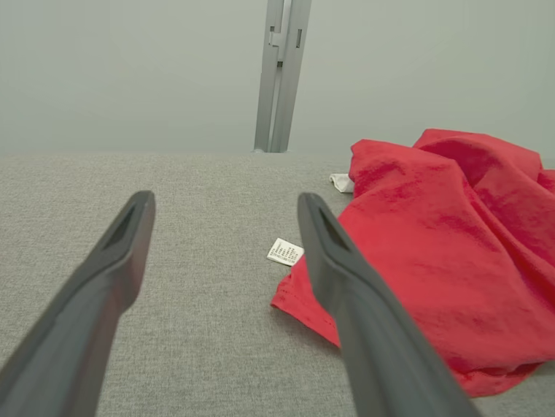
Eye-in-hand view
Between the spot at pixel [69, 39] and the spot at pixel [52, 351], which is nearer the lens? the spot at pixel [52, 351]
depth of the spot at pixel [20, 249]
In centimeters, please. 26.2 cm
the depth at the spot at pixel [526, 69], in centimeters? 84.7 cm
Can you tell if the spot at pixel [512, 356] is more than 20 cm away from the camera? yep
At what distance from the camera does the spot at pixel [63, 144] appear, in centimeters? 69.3 cm
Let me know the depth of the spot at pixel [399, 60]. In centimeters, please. 76.7 cm
